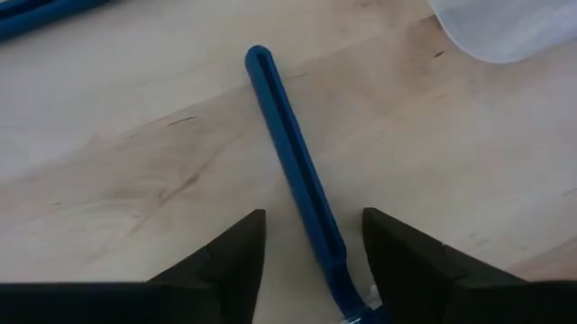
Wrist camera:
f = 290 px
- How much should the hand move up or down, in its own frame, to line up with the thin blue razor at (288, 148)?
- Up: 23 mm.
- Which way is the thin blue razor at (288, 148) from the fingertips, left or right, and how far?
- Left: 11 mm.
